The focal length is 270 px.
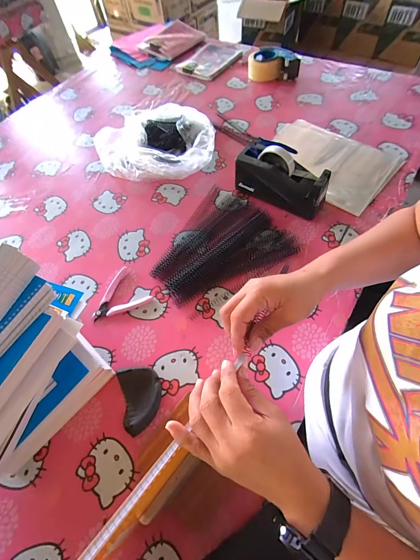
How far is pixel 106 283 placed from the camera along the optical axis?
574 mm

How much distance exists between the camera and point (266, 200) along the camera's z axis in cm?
63.7

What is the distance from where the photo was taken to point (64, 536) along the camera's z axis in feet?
1.249

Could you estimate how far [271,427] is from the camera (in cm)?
22.6

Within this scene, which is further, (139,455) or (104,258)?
(104,258)

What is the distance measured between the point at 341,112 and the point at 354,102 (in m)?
0.071

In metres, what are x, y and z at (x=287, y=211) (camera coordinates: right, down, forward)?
(0.176, -0.155, 0.619)

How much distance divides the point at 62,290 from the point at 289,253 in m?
0.431

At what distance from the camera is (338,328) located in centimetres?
49.8

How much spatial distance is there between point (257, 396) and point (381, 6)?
89.93 inches

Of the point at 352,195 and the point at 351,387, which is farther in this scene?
the point at 352,195

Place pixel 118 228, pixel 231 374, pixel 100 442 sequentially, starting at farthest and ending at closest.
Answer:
pixel 118 228 > pixel 100 442 > pixel 231 374

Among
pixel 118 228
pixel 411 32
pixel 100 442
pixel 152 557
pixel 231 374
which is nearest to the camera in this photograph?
pixel 231 374

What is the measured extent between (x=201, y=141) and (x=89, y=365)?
0.591 metres

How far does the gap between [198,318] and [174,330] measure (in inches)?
1.96

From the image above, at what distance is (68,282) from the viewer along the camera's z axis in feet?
1.914

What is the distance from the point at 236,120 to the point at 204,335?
0.662 metres

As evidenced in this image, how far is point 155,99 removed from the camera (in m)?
0.933

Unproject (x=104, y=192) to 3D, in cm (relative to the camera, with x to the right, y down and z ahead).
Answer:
(-27.4, -22.6, 70.5)

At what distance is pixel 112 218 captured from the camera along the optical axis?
0.662 meters

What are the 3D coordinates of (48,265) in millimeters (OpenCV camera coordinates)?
(-363, -33, 609)

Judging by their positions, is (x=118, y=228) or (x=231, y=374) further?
(x=118, y=228)

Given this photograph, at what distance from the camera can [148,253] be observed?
1.981 ft
